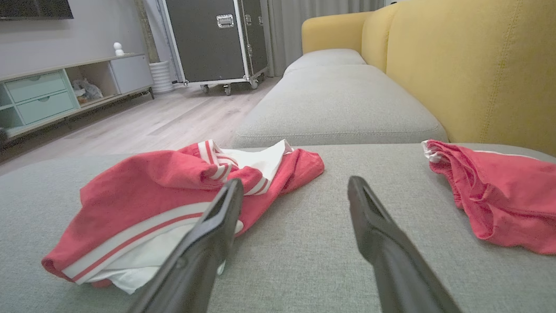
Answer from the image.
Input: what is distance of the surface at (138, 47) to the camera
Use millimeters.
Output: 3308 millimeters
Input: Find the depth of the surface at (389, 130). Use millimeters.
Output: 611 millimeters
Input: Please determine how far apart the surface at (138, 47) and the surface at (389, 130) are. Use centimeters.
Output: 358.8 centimeters
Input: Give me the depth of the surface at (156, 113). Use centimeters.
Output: 247.7 centimeters
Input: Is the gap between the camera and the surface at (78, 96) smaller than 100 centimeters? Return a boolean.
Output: False
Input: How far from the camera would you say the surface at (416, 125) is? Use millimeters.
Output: 618 millimeters
